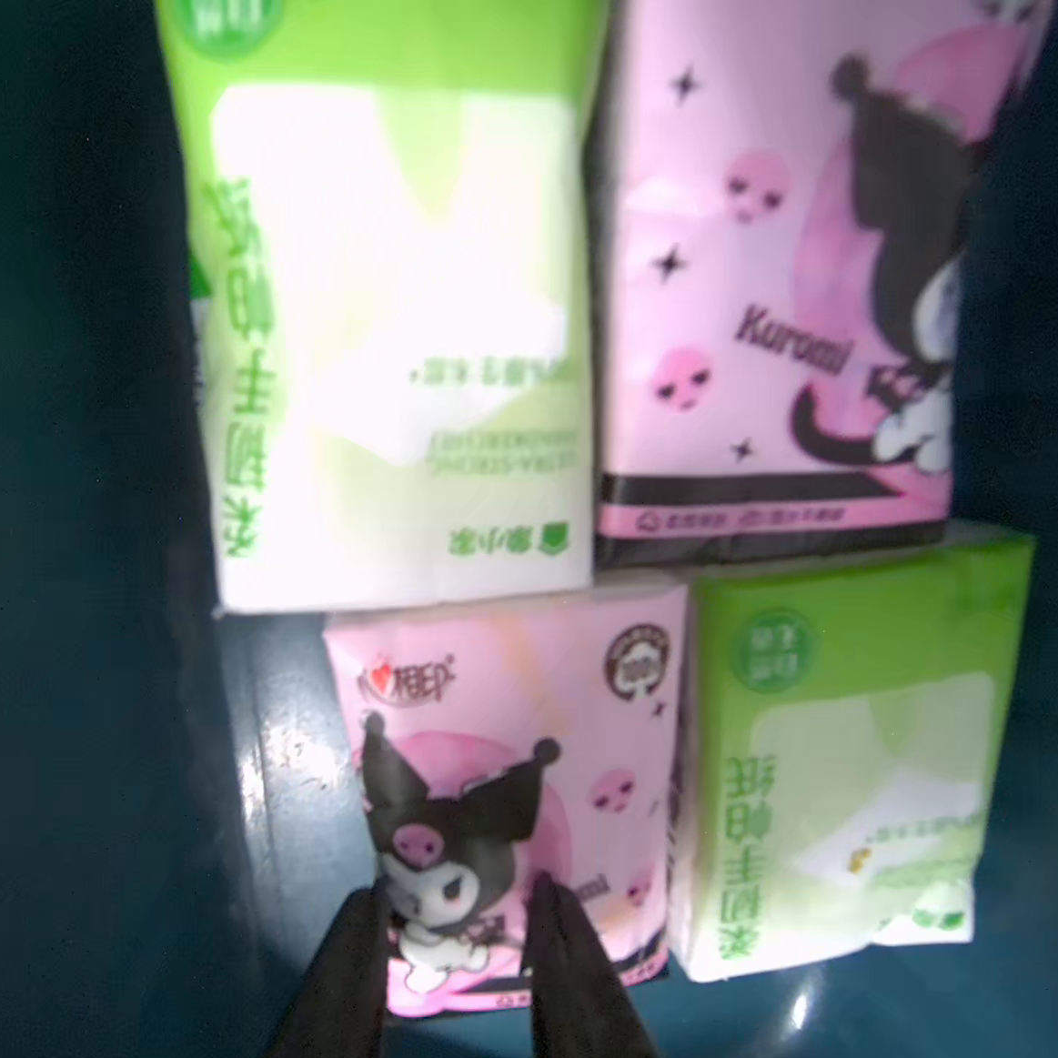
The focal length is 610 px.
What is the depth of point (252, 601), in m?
0.07
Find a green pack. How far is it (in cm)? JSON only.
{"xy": [851, 661], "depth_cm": 8.7}
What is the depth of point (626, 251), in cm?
7.3
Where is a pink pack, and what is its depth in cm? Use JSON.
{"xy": [511, 702], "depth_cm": 8.4}
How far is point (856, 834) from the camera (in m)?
0.10
